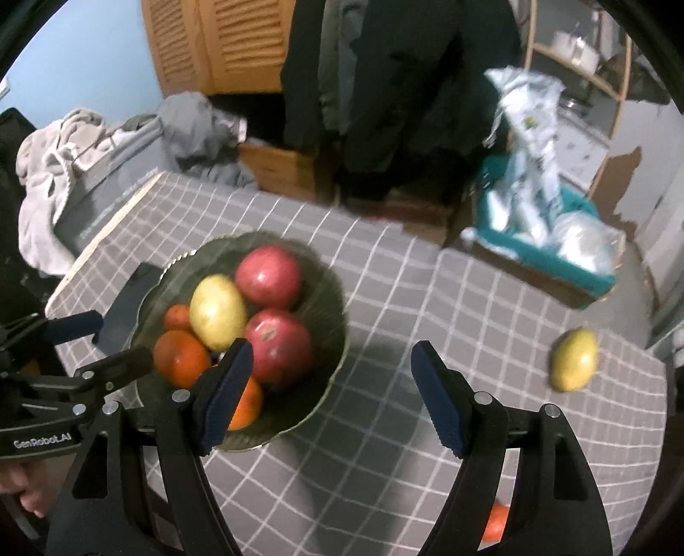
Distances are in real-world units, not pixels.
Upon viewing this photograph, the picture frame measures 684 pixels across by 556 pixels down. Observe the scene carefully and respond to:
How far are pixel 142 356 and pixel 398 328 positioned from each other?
22.4 cm

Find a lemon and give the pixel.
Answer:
(573,359)

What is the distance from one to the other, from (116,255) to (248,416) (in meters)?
0.382

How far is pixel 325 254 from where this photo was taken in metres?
0.327

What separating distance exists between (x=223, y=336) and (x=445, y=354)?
0.718ft

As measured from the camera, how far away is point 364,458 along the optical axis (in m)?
0.185

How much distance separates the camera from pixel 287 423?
0.604 feet

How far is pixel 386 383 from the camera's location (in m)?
0.222

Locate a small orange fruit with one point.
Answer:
(496, 521)

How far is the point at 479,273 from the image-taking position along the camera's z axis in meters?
0.285

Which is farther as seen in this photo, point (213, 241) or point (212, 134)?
point (212, 134)

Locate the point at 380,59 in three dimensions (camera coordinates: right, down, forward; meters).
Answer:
(0.081, -0.354, 0.317)

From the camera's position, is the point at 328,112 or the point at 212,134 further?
the point at 212,134

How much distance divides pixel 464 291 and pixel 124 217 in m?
0.591

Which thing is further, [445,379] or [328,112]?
[328,112]

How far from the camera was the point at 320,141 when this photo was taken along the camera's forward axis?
21.87 inches

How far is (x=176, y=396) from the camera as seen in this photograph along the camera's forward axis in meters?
0.069

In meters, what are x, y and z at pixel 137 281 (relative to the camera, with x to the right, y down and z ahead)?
(-0.292, 0.007, 0.321)

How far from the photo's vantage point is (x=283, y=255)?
0.838ft
